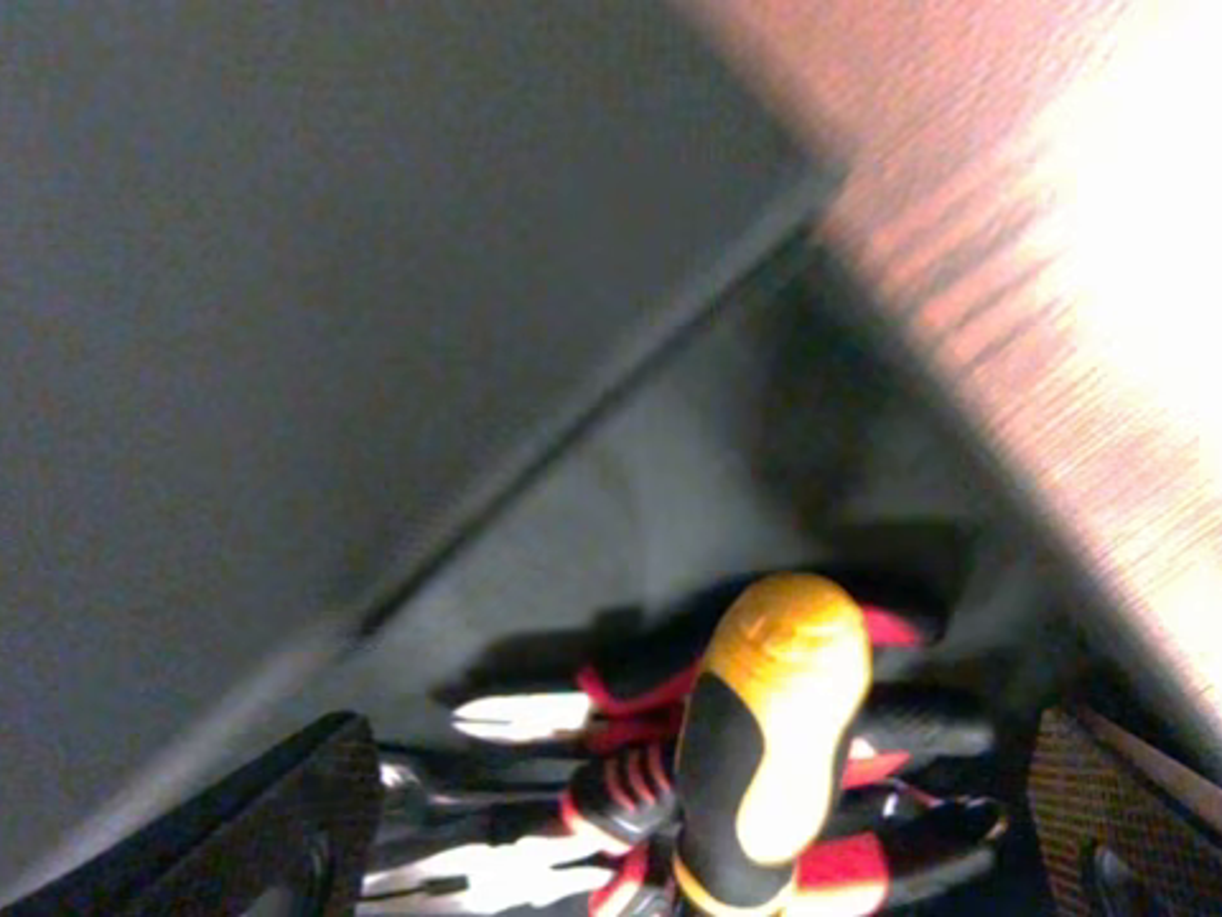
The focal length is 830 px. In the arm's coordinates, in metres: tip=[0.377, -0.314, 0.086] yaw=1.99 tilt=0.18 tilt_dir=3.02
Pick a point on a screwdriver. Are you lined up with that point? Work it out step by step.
Screwdriver: pixel (780, 686)
Spot straight below the gripper: (671, 495)
Error right in the image ≈ 0.015 m
Error up in the image ≈ -0.011 m
Image right, in the arm's axes = (cos(yaw), sin(yaw)) = (cos(1.99), sin(1.99)) = (-0.407, 0.913)
Image up, in the arm's axes = (-sin(yaw), cos(yaw)) = (-0.913, -0.407)
Move = error right × image right + error up × image up = 0.015 × (-0.407, 0.913) + (-0.011) × (-0.913, -0.407) = (0.004, 0.018) m
Goal = tip + move = (0.377, -0.314) + (0.004, 0.018) = (0.381, -0.296) m
Length of the move = √(0.004² + 0.018²) = 0.018 m
Lined up (within 0.02 m)? 0.018 < 0.02, so yes
